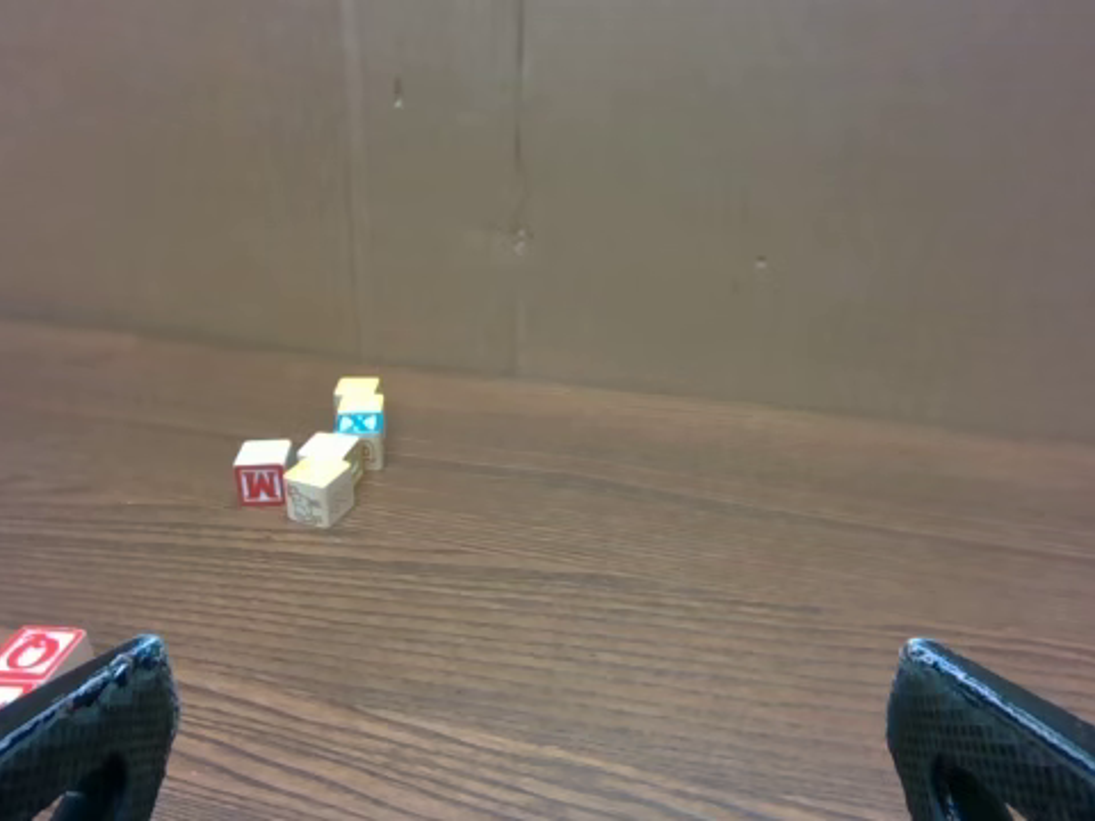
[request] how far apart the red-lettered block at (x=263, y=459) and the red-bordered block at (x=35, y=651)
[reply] Looks like 169 millimeters.
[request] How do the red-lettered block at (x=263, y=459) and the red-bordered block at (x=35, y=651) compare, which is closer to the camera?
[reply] Pretty sure it's the red-bordered block.
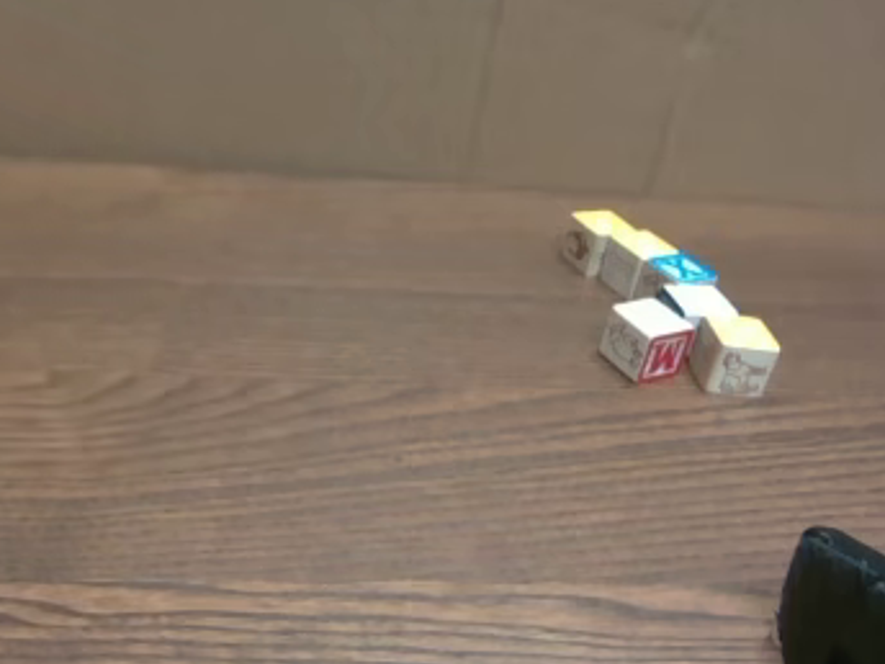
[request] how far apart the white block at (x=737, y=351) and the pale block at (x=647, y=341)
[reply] Looks like 44 millimeters.
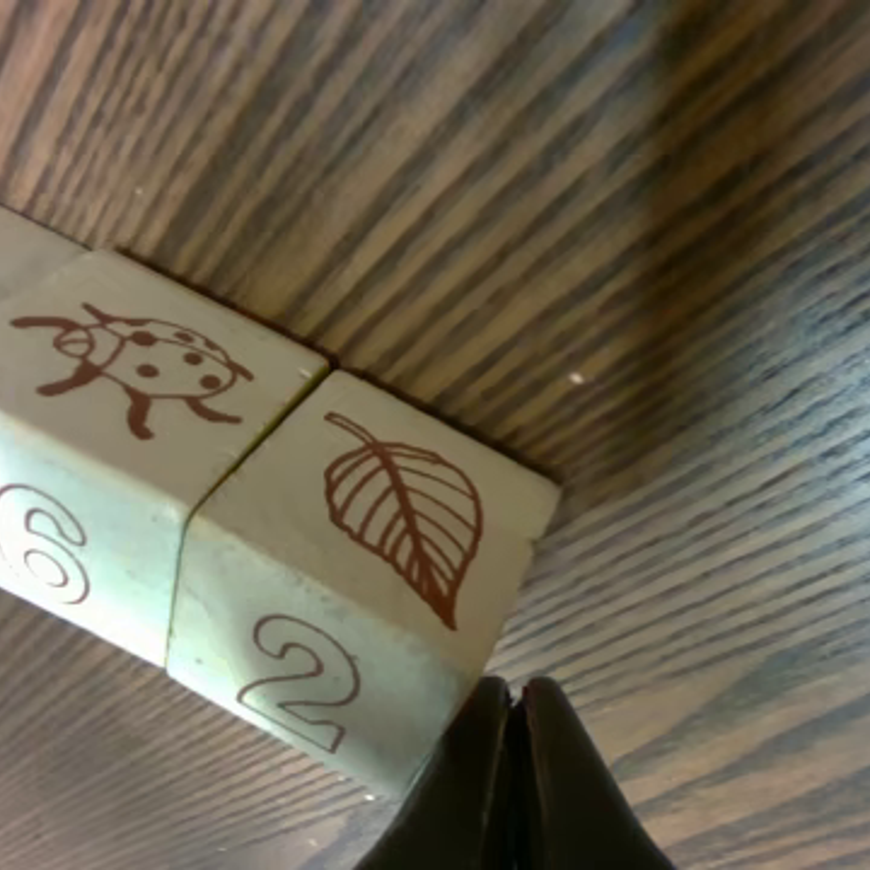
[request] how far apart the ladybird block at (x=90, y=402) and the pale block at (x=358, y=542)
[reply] Looks like 31 millimeters.
